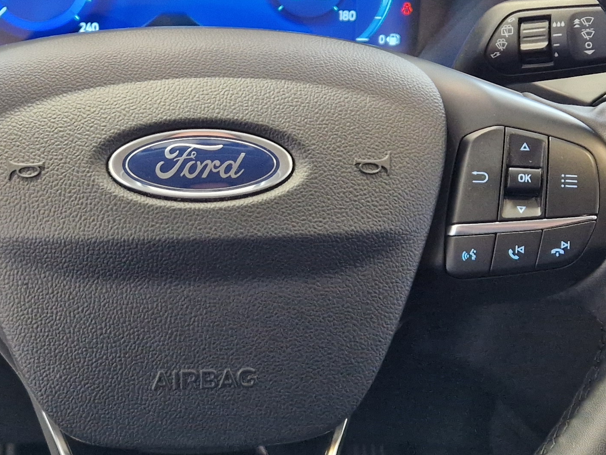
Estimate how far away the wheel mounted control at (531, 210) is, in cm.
39.0
